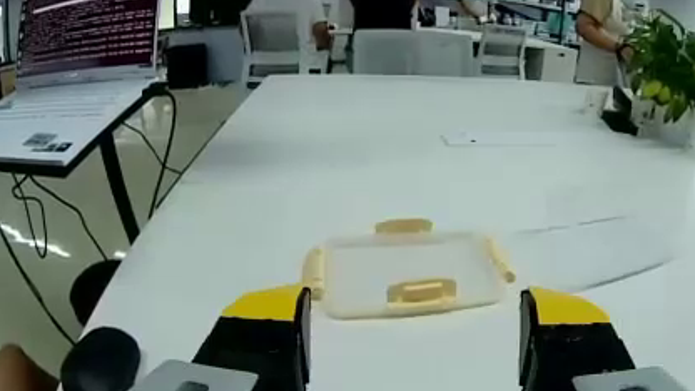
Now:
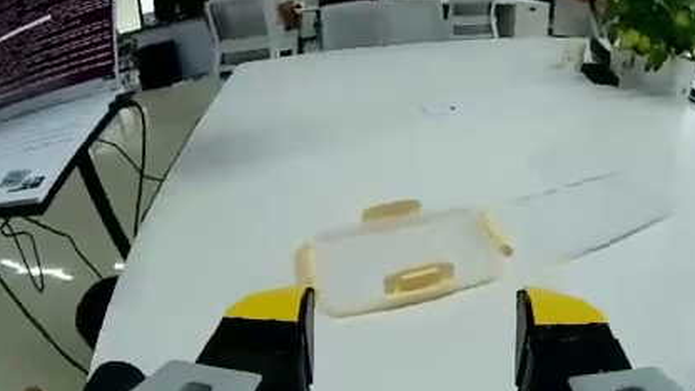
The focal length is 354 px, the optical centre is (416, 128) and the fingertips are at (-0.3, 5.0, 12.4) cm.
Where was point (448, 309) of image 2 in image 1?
[450, 325]
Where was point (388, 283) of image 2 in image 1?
[391, 292]
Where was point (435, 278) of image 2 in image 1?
[438, 292]
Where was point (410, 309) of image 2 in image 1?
[411, 320]
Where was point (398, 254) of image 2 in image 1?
[404, 268]
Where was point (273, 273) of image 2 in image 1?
[281, 271]
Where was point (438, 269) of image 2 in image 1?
[441, 285]
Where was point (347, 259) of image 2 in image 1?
[357, 266]
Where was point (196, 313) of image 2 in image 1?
[198, 301]
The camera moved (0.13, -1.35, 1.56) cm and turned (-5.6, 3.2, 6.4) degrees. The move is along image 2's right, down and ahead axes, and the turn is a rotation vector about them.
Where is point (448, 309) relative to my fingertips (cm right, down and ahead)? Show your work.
Same point in image 1: (450, 325)
Lens distortion: too large to triangulate
Depth by eye ≈ 26.8 cm
Right of the camera ≈ 2.7 cm
Down from the camera ≈ 15.2 cm
Offset = (right, down, depth) - fingertips = (2.7, 15.2, 26.8) - (-0.3, 5.0, 12.4) = (3.0, 10.2, 14.4) cm
Would the fingertips close on that exact spot? no
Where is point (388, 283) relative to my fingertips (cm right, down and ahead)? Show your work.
Same point in image 1: (391, 292)
Lens distortion: too large to triangulate
Depth by eye ≈ 26.6 cm
Right of the camera ≈ -2.2 cm
Down from the camera ≈ 12.5 cm
Offset = (right, down, depth) - fingertips = (-2.2, 12.5, 26.6) - (-0.3, 5.0, 12.4) = (-1.9, 7.5, 14.2) cm
Would the fingertips close on that exact spot? no
